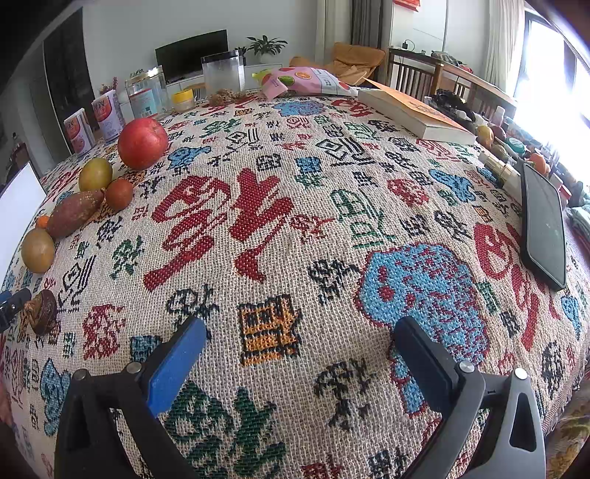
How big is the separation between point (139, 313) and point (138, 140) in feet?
0.641

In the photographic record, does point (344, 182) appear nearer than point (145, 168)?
Yes

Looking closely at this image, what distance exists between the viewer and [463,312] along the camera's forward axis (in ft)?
0.367

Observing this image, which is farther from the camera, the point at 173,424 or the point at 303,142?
the point at 303,142

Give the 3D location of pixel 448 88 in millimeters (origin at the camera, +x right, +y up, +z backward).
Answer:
(1606, 1767, -1524)

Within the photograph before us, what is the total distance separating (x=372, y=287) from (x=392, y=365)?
4.6cm

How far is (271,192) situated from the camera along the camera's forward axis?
180mm

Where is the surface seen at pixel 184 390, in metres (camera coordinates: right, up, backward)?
(-0.057, -0.069, -0.089)

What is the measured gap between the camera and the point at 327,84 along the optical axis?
1.177ft

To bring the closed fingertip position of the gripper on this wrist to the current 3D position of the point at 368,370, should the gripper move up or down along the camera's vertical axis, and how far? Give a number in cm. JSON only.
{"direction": "down", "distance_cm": 2.1}

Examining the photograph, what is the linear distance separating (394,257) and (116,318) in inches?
7.45

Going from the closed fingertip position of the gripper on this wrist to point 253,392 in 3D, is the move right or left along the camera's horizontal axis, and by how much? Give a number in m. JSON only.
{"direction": "left", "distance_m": 0.023}

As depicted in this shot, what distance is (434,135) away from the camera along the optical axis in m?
0.256

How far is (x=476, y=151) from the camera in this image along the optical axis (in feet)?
0.893

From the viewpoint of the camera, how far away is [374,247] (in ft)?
0.466

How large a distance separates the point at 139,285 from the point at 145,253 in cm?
2.7

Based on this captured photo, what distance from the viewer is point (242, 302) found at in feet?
0.398

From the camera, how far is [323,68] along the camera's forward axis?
155.4 centimetres

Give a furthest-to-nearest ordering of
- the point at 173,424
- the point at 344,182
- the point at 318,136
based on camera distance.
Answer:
1. the point at 318,136
2. the point at 344,182
3. the point at 173,424

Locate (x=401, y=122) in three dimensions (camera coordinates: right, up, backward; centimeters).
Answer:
(16.2, 20.7, -28.9)

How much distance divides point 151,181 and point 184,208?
71 mm

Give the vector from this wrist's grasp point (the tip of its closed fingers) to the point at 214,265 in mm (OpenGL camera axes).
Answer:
(-54, 29, -7)

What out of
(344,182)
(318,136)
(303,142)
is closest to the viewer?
(344,182)

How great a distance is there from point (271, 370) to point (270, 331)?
0.021m

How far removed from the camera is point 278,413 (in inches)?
3.35

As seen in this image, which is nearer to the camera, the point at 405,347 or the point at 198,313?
the point at 405,347

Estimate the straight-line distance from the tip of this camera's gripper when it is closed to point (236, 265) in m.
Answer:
0.050
